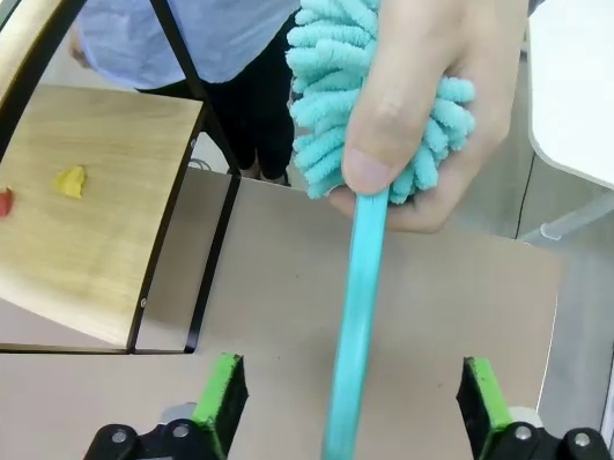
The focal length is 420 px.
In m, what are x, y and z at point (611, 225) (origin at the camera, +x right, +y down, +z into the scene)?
(1.224, -0.024, 1.369)

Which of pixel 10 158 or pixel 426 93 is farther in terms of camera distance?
pixel 10 158

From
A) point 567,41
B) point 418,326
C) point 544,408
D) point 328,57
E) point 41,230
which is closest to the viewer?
point 328,57

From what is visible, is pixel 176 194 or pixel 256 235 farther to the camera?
pixel 256 235

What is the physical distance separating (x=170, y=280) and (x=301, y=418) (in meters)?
0.207

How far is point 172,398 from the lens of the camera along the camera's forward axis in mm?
412

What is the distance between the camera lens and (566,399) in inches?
47.85

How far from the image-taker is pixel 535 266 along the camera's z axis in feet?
1.437

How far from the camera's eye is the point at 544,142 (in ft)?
1.604

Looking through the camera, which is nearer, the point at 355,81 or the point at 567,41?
the point at 355,81

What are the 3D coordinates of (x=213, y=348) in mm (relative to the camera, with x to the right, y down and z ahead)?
(-101, 126, 426)

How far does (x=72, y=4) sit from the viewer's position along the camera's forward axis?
0.459ft

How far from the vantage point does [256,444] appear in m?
0.398

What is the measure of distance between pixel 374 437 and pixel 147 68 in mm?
522

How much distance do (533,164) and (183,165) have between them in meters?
1.492

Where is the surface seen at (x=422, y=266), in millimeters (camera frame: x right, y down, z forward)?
(126, 40, 443)

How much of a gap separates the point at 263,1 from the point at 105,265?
0.350 m

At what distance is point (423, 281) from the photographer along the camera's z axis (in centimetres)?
43.8

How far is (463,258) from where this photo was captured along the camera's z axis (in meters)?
0.444

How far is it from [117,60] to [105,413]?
43.5 centimetres

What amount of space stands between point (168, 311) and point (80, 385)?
14.7cm

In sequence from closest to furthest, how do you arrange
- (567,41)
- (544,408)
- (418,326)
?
(418,326)
(567,41)
(544,408)

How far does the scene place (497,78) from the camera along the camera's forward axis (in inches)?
5.14
